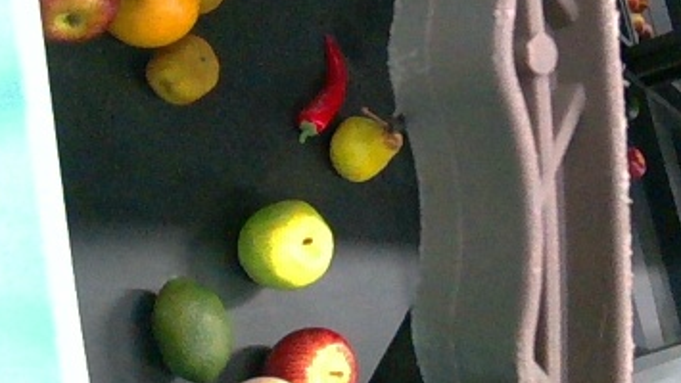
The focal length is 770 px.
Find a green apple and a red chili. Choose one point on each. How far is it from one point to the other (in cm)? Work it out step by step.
Green apple: at (286, 244), depth ≈ 61.8 cm
Red chili: at (317, 115), depth ≈ 75.4 cm
Gap in the image plane ≈ 11.2 cm
Depth gap = 75.4 - 61.8 = 13.6 cm
Straight-line distance = sqrt(gap in the image plane^2 + depth gap^2) = sqrt(11.2^2 + 13.6^2) = 17.6 cm
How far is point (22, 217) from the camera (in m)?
0.212
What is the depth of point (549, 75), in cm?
6.9
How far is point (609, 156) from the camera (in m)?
0.069
